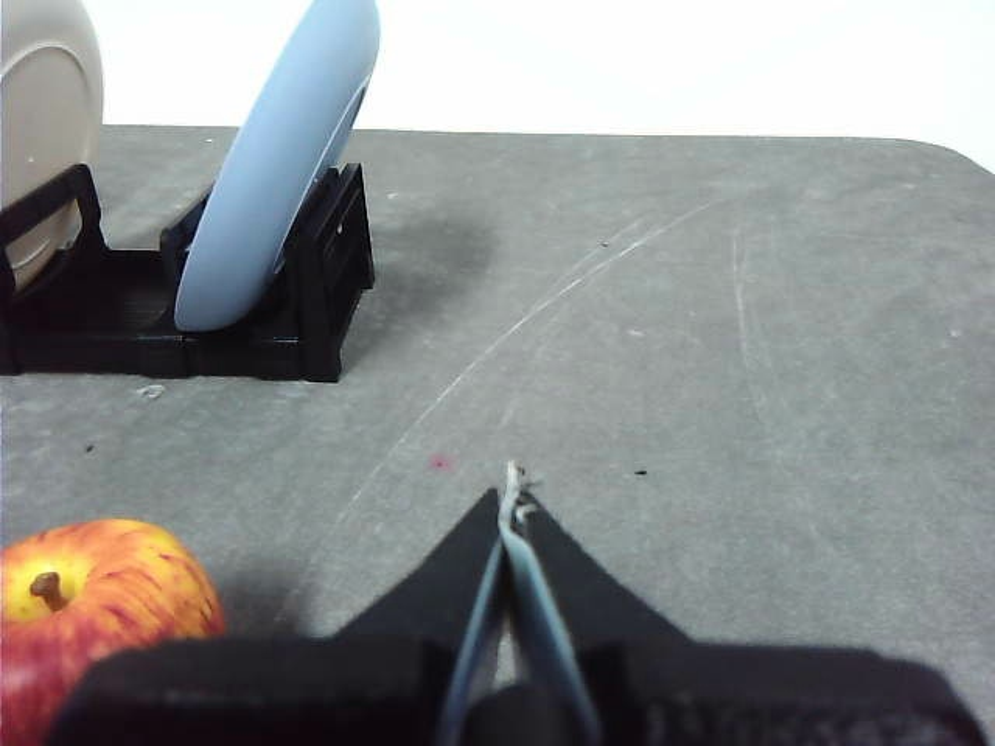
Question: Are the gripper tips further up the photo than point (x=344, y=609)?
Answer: yes

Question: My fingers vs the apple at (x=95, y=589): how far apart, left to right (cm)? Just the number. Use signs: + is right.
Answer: -10.4

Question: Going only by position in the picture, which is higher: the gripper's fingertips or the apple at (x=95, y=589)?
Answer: the gripper's fingertips

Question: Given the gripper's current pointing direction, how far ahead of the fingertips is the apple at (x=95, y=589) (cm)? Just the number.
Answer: 3.0

